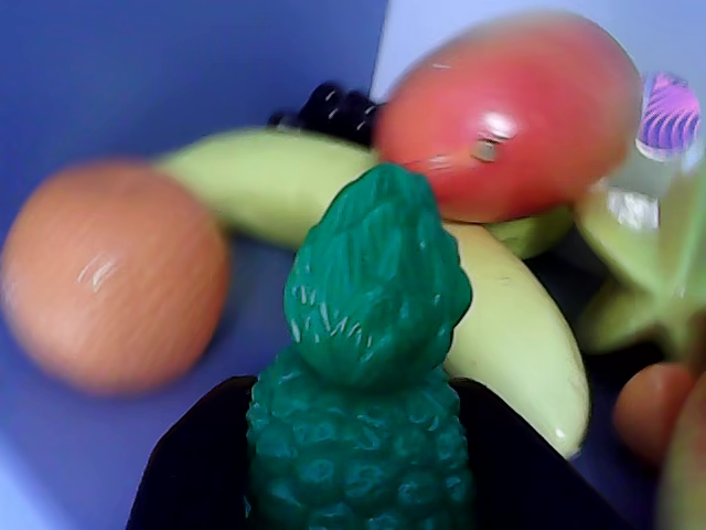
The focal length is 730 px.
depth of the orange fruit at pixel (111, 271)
14.2 cm
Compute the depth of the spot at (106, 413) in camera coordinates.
15.8 cm
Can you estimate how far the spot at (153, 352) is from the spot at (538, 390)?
8.5 cm
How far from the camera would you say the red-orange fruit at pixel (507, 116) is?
16.8 cm
